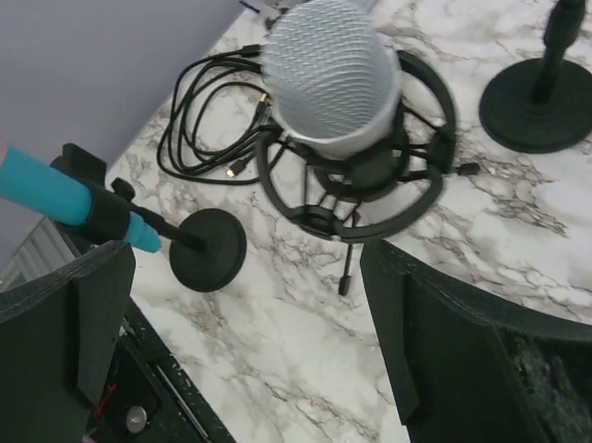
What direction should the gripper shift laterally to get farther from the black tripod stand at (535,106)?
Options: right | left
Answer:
left
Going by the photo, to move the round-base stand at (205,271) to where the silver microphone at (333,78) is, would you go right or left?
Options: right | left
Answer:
right
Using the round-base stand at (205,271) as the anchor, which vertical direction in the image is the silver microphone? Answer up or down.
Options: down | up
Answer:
up
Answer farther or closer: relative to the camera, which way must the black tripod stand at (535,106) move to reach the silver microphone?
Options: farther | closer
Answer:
closer
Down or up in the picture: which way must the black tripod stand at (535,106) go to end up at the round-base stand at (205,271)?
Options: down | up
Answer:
down
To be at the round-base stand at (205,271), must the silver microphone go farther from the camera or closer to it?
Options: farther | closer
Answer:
farther
